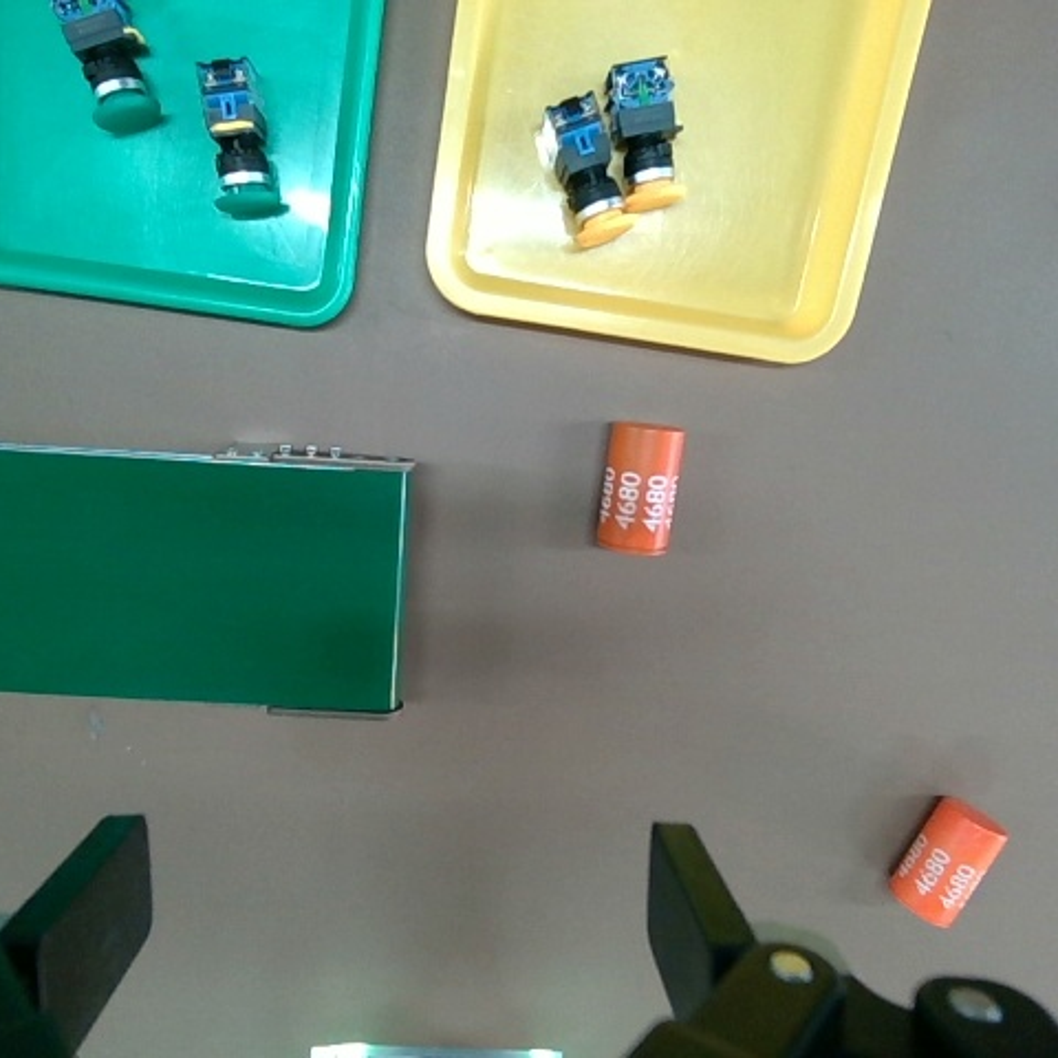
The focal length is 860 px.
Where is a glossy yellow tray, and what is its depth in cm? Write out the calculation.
Location: (794, 87)
Edge pixels: (444, 129), (885, 185)
Size in the image = √((885 − 444)² + (185 − 129)²) = 445 px
True size ≈ 27.0 cm
Depth = focal length × true size ÷ size in the image = 860 × 27.0 ÷ 445 = 52.2 cm
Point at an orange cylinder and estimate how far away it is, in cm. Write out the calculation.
Location: (642, 457)
Edge pixels: (630, 551), (649, 423)
Size in the image = √((649 − 630)² + (551 − 423)²) = 129 px
True size ≈ 8.1 cm
Depth = focal length × true size ÷ size in the image = 860 × 8.1 ÷ 129 = 54.0 cm
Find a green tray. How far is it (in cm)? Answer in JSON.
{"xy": [45, 199], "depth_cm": 51.8}
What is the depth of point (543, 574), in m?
0.583
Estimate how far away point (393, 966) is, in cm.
65.0
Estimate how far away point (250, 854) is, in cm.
62.4
